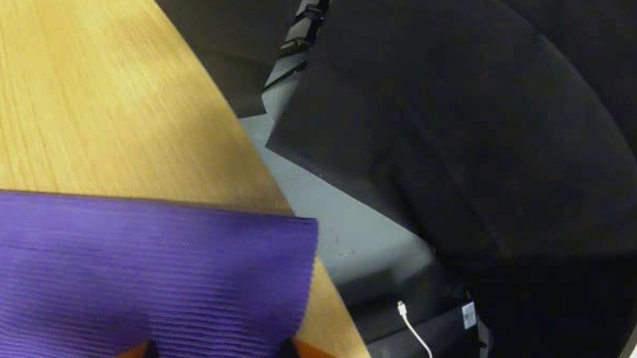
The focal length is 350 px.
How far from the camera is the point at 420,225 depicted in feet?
3.055

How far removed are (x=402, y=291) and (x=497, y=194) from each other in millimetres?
471

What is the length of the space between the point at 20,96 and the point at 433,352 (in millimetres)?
654

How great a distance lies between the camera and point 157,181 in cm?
14.4

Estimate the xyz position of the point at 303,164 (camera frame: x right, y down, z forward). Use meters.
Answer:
(-0.045, -0.052, 1.073)

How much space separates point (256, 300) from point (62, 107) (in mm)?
150

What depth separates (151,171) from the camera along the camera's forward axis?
14.4 centimetres

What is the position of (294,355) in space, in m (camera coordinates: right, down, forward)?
(-0.005, 0.078, 0.120)

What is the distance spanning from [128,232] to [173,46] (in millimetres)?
122

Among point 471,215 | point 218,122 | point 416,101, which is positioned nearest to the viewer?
point 218,122

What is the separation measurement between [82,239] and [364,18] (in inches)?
24.34

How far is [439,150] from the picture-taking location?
69.9 cm

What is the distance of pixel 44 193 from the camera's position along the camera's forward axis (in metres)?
0.122

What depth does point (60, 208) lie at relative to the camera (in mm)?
121

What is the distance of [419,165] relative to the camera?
0.774 m

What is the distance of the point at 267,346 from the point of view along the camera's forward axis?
0.130 meters

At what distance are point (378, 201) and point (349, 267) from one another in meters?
0.230

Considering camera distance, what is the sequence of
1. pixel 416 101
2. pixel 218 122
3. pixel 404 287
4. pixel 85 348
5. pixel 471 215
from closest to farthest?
pixel 85 348 < pixel 218 122 < pixel 416 101 < pixel 471 215 < pixel 404 287

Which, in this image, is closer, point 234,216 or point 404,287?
point 234,216

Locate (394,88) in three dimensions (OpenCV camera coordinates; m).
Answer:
(0.162, -0.205, 0.667)

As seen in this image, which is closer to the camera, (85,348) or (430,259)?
(85,348)

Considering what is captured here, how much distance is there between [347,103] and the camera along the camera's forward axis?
78.2 cm

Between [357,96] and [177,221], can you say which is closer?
[177,221]
